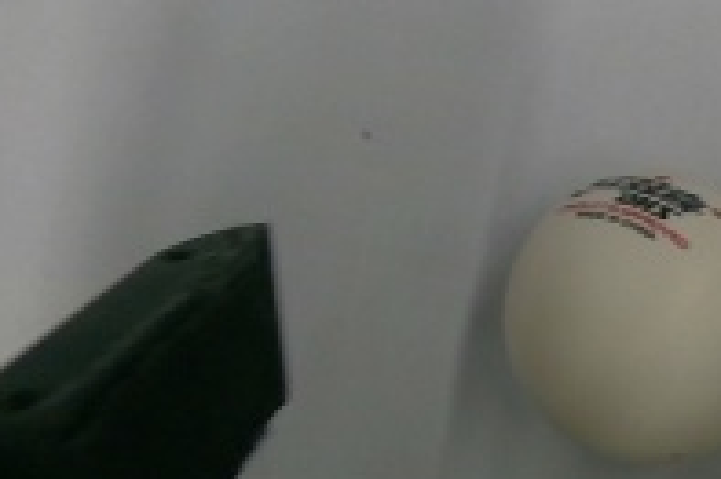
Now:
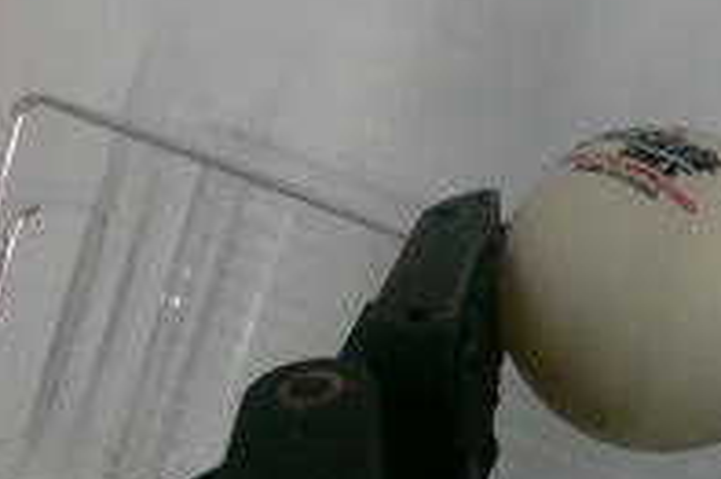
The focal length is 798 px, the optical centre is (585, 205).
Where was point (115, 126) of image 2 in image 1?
out of view
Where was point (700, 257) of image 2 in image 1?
moved
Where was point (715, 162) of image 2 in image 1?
on the gripper
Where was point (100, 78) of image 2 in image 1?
out of view
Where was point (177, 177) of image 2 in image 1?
out of view
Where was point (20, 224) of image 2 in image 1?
out of view
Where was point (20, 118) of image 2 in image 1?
out of view
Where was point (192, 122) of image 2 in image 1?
out of view
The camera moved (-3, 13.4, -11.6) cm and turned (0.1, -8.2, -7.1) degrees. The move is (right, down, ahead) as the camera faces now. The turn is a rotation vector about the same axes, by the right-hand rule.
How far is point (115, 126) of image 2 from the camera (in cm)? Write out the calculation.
In image 1: out of view, so can't triangulate
Depth ≈ 31.4 cm
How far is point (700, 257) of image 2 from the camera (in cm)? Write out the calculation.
In image 1: it moved, so can't triangulate
Depth ≈ 7.1 cm
